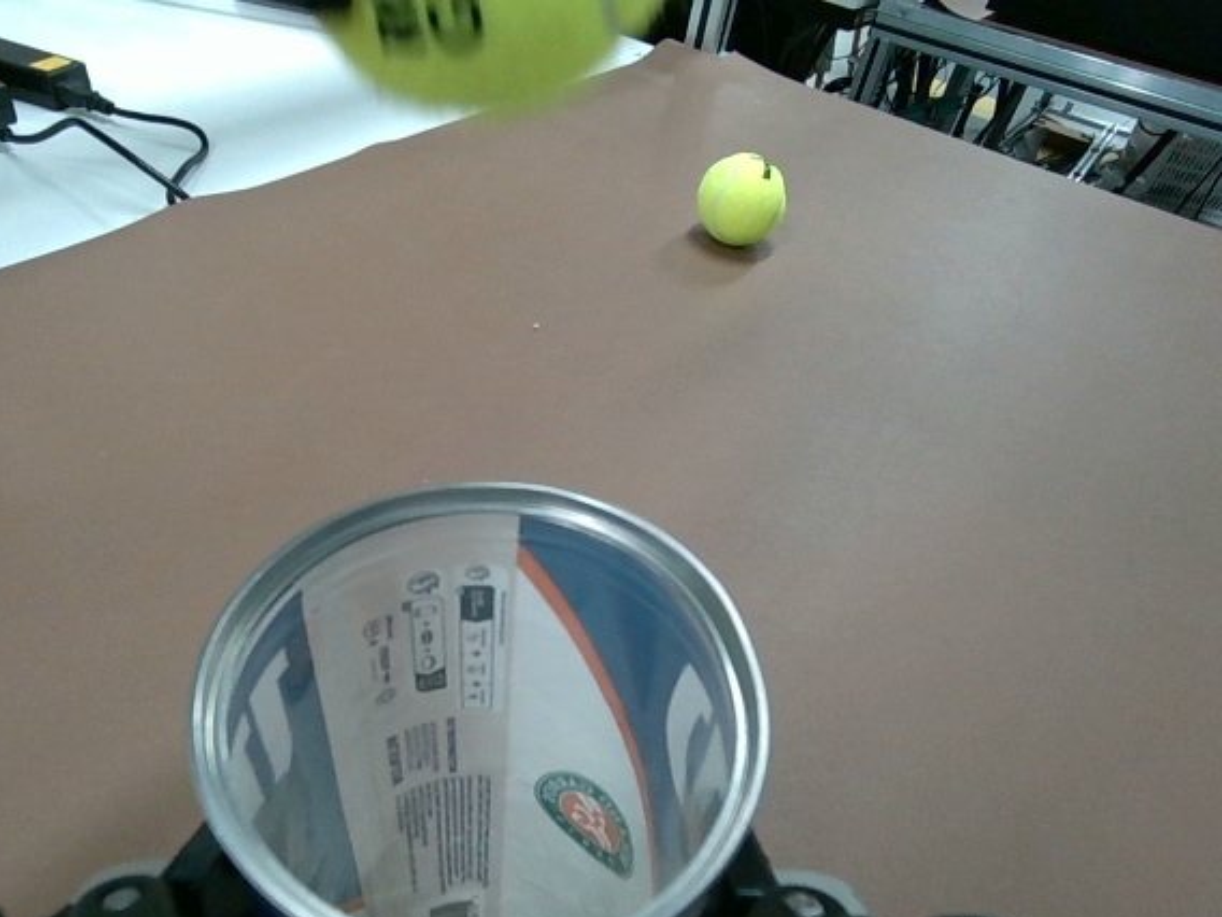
Prompt: Given the spare ball located at 743,201 and the held ball located at 482,41, return the one farther from the camera.
Response: spare ball

Prompt: Please work out how wide the spare ball located at 743,201 is. (in centimetres) Just the number.
Response: 6.6

Prompt: If I'm looking through this camera, how far away is the can (centimetres)? Just the number.
Response: 17.0

